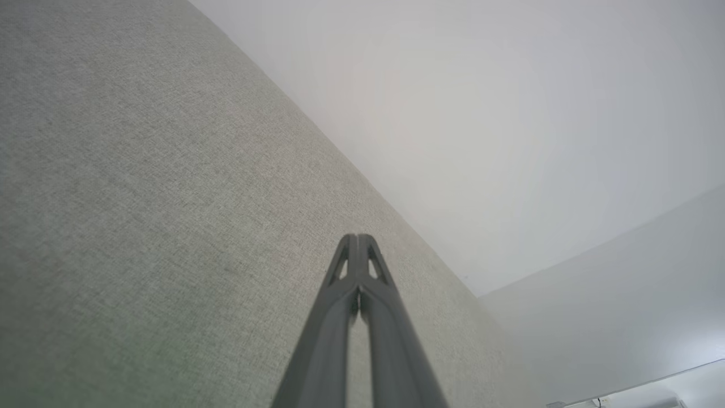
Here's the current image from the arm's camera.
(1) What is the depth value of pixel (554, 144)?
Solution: 565 mm.
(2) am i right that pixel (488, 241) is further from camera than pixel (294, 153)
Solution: Yes.
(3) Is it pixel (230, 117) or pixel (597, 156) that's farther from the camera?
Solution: Pixel (597, 156).
